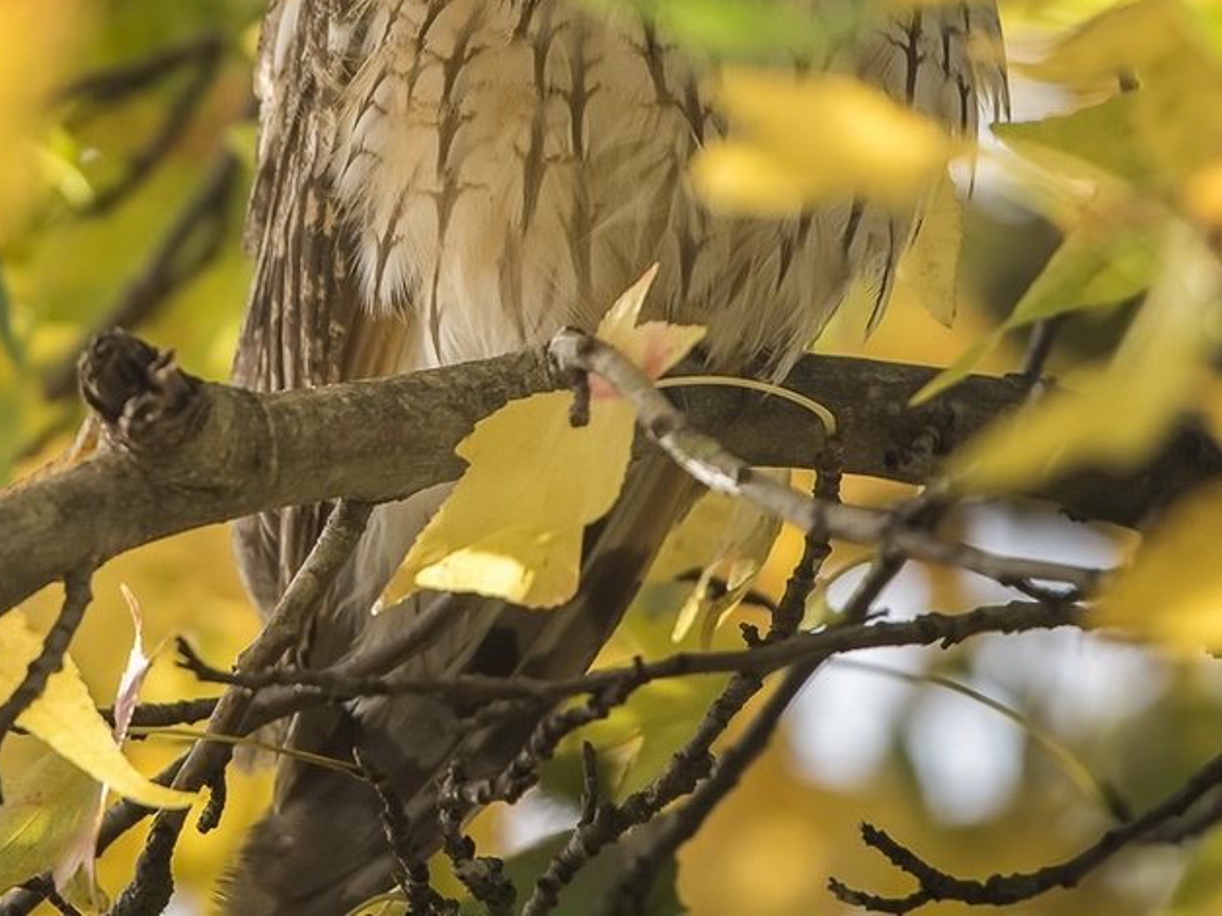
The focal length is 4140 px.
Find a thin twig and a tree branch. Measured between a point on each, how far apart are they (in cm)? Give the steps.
Thin twig: at (788, 497), depth ≈ 66.9 cm
Tree branch: at (225, 486), depth ≈ 76.6 cm
Offset in the image plane ≈ 9.1 cm
Depth offset = 76.6 - 66.9 = 9.7 cm
Total distance = √(offset in the image plane² + depth offset²) = √(9.1² + 9.7²) = 13.3 cm
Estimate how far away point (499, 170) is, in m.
1.014
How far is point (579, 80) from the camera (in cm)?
100.1
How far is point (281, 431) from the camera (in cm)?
77.7
